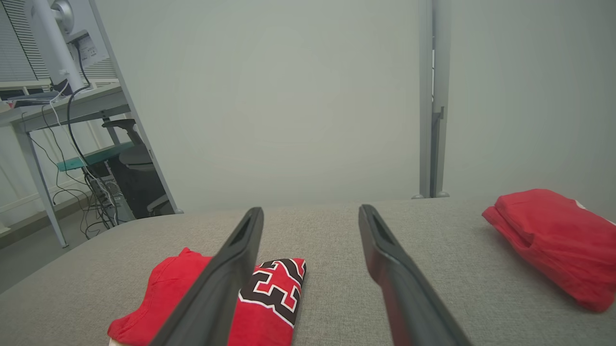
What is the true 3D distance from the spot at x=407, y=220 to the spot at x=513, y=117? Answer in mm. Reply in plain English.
The actual distance between the spot at x=407, y=220 and the spot at x=513, y=117 is close to 495 mm.
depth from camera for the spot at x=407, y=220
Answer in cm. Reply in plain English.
The spot at x=407, y=220 sits 40.8 cm from the camera.
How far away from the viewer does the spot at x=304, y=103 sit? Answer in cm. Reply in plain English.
The spot at x=304, y=103 appears at a camera distance of 72.4 cm.
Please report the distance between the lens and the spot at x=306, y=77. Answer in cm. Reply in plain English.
The range from the camera to the spot at x=306, y=77 is 69.5 cm.
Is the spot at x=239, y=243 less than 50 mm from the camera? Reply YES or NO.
NO
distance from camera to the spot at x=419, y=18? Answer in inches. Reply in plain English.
From the viewpoint of this photo, the spot at x=419, y=18 is 23.4 in away.
